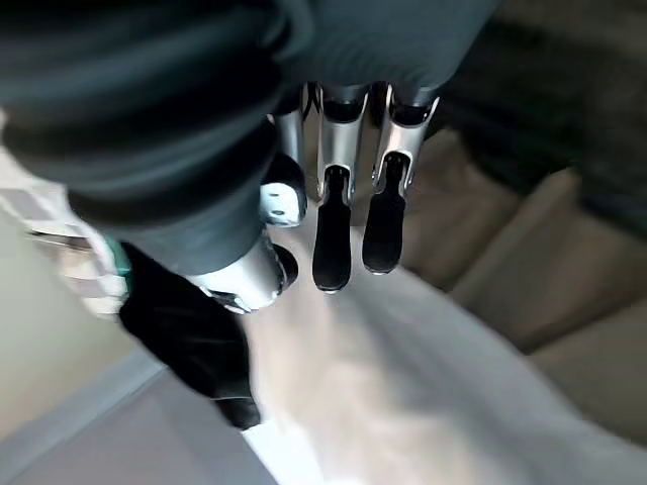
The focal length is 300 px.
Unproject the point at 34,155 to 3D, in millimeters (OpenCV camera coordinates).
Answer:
(-46, -16, 50)

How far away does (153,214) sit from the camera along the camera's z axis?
59mm

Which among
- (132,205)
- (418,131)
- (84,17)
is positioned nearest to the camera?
(84,17)

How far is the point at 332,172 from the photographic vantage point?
0.14 metres

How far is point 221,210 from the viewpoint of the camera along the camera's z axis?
2.53 inches

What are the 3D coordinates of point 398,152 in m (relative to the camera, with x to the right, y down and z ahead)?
(0.035, -0.043, 0.128)

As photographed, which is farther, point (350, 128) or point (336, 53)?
point (350, 128)

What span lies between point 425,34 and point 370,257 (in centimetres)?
9.2

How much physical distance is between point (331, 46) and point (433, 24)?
2.1cm

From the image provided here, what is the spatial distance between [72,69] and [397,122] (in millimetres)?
106

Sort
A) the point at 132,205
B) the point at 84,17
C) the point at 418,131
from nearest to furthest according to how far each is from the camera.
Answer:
1. the point at 84,17
2. the point at 132,205
3. the point at 418,131

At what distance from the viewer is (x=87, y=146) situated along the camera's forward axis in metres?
0.05

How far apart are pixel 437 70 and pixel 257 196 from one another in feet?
0.18

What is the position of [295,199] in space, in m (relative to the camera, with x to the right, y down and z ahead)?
(-0.008, -0.021, 0.119)

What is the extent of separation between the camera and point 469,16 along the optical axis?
6.3cm

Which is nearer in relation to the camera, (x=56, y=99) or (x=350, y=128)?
(x=56, y=99)

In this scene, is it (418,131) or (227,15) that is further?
(418,131)

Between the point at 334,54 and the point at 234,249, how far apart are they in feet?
0.17

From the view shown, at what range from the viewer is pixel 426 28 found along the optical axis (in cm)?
6.3

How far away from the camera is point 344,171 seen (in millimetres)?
140

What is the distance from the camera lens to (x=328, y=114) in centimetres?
12.0

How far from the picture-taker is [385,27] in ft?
0.20
